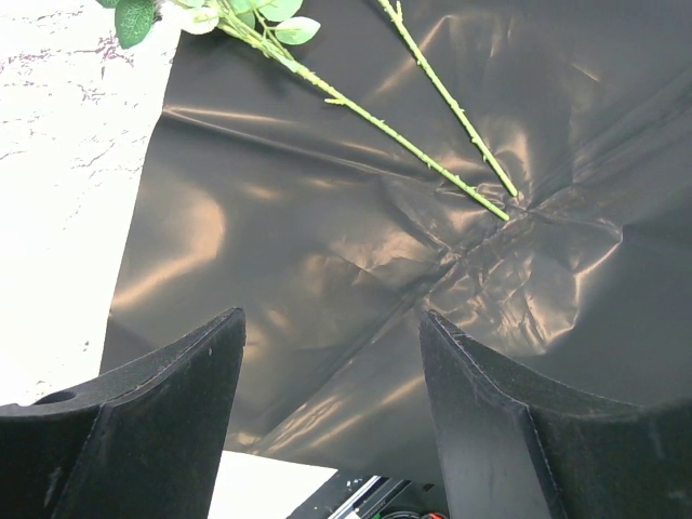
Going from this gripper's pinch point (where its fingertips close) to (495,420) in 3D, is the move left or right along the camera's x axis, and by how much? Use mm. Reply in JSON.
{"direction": "right", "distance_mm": 33}

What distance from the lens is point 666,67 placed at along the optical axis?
0.387 meters

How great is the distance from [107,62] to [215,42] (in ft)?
0.275

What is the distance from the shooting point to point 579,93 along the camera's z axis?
0.377 metres

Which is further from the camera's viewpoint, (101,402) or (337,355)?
(337,355)

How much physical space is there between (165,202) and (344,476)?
28.0 centimetres

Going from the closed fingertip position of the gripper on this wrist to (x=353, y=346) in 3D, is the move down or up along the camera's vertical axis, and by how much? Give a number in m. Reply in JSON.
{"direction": "down", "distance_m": 0.052}

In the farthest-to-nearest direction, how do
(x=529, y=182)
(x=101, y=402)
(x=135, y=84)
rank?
1. (x=529, y=182)
2. (x=135, y=84)
3. (x=101, y=402)

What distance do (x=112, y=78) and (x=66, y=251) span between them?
140 mm

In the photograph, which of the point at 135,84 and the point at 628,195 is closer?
the point at 135,84

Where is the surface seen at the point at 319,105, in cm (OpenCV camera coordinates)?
(-2.4, -13.0, 34.6)

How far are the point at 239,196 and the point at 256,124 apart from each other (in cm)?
5.9

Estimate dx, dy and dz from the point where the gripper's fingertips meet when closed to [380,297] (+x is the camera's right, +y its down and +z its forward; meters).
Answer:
(0.033, 0.010, 0.217)

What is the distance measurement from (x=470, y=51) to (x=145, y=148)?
28.2 centimetres

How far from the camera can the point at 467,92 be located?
36.3 cm

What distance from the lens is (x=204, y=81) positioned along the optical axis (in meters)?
0.333

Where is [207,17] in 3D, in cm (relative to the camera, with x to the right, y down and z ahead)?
(-10.2, -17.7, 30.0)

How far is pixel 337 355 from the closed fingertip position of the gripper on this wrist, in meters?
0.223

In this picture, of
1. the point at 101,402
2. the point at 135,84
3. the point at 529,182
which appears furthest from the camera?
the point at 529,182

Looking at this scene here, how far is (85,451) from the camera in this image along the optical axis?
0.061m

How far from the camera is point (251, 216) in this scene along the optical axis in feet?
1.137

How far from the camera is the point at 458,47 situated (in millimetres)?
359

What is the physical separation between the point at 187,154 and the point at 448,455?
0.306 meters

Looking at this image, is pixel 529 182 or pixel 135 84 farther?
pixel 529 182

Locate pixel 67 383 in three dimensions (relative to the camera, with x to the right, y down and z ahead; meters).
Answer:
(-0.226, 0.095, 0.336)

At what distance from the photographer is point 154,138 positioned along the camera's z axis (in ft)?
1.089

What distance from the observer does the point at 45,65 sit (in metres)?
0.318
